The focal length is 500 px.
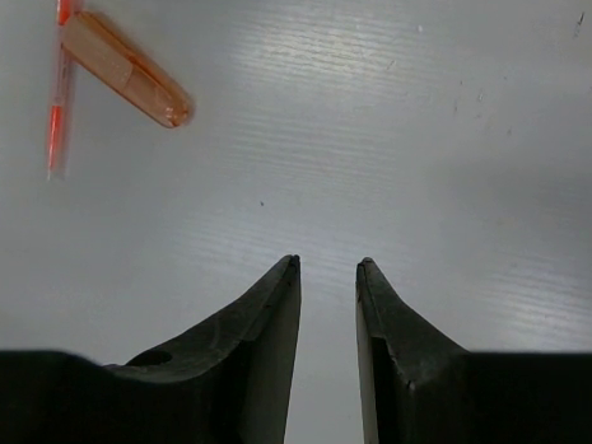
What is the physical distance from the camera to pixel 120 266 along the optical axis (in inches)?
13.76

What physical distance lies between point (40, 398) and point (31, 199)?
1.186ft

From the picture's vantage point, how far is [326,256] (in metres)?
0.291

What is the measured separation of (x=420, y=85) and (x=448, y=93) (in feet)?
0.047

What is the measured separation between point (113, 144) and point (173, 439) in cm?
28.9

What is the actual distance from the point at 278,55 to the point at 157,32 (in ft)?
0.241

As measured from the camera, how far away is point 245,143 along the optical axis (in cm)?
28.6

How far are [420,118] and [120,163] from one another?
188 millimetres

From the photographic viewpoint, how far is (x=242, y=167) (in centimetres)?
29.2

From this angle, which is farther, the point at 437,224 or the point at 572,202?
the point at 437,224

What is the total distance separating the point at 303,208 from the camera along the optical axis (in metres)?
0.286

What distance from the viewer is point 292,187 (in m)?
0.285

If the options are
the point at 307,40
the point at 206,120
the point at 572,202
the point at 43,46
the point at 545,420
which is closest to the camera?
the point at 545,420

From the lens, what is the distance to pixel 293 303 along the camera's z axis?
0.153m

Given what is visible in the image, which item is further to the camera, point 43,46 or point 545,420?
point 43,46

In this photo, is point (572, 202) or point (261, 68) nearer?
point (572, 202)

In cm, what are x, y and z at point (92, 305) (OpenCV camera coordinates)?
(-14.4, 5.9, 37.1)

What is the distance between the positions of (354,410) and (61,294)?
224mm

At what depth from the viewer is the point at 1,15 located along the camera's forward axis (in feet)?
1.042

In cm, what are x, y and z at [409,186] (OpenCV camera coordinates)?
(6.0, -1.9, 26.0)

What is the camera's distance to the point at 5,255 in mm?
385

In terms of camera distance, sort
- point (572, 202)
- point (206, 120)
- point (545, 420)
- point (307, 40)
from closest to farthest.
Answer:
point (545, 420) < point (572, 202) < point (307, 40) < point (206, 120)

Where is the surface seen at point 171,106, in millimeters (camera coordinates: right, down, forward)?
(-70, -65, 287)
